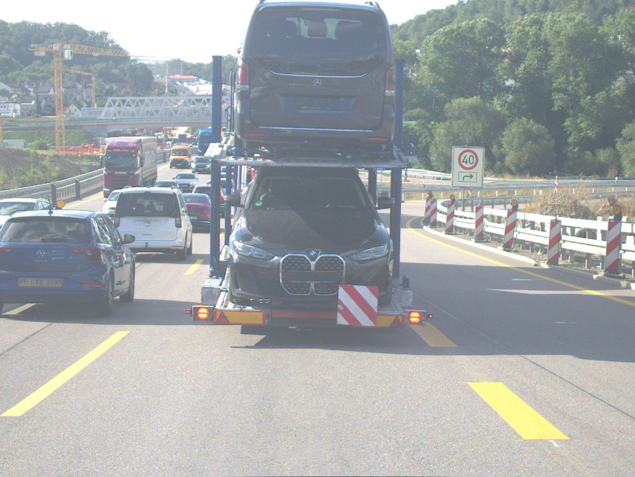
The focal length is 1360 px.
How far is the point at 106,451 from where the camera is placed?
869 cm

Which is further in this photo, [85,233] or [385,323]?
[85,233]

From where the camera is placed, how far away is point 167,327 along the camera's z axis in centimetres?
1695

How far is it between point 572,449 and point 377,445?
126 centimetres

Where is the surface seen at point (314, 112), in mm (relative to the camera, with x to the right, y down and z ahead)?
(-34, -1386, 15064)

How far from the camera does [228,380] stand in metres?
12.0

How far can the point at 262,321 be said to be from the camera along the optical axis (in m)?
14.6

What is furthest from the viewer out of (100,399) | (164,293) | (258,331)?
(164,293)

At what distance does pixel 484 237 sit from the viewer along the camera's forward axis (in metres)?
46.1

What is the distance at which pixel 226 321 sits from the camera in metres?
14.4

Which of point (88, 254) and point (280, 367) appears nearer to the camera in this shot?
point (280, 367)

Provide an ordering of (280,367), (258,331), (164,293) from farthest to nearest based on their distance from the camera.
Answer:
1. (164,293)
2. (258,331)
3. (280,367)

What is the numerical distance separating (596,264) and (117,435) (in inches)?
1027

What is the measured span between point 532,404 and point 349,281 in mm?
4057

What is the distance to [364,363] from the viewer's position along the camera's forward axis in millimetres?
13555

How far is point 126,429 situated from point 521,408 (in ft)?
10.0

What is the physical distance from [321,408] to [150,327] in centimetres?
678

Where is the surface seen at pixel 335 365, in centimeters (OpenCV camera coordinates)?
(18, 122, 1318)

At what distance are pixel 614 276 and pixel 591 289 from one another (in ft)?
8.57

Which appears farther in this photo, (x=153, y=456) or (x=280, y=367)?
(x=280, y=367)

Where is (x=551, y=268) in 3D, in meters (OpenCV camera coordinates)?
(5.50, 0.69, 31.88)

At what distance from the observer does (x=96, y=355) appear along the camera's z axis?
45.7ft

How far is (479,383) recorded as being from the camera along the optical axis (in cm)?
1183
